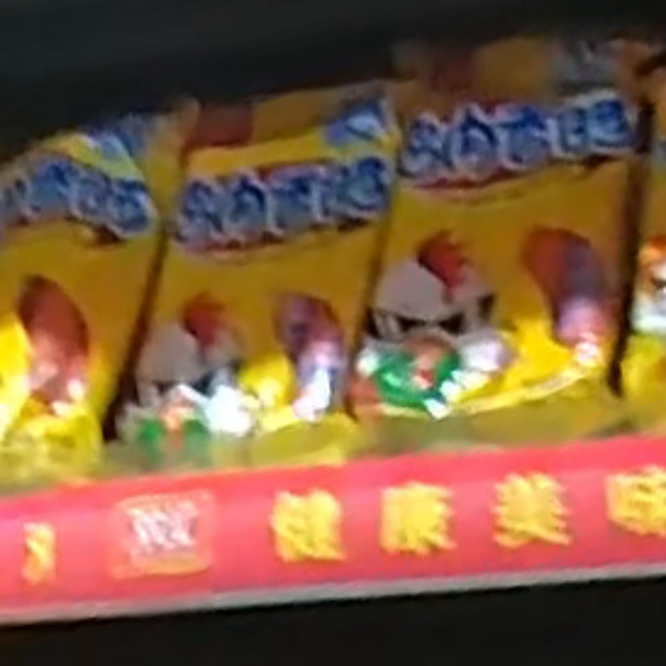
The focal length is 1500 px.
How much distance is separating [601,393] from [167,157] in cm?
24.6

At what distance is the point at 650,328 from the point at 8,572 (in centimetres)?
25.3

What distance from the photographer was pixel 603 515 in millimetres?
511

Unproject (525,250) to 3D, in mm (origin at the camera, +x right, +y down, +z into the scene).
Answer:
(78, -33, 620)

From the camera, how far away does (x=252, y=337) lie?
63.6cm

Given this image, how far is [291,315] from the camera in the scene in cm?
63.8

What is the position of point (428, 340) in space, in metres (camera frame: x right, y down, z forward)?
(0.039, 0.003, 0.625)

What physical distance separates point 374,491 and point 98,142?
0.819 feet

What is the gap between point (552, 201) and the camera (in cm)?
63.6

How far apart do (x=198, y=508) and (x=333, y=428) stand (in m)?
0.085

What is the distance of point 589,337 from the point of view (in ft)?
1.922

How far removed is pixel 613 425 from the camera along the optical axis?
0.560m

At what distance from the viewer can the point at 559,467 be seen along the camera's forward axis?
0.522 meters

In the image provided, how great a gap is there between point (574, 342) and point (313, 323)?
11.3 centimetres

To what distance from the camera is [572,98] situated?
67.2 centimetres

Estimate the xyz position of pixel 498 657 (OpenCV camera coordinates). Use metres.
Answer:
(0.102, 0.199, 0.908)

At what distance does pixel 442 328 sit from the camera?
2.031ft

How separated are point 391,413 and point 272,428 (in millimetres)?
49
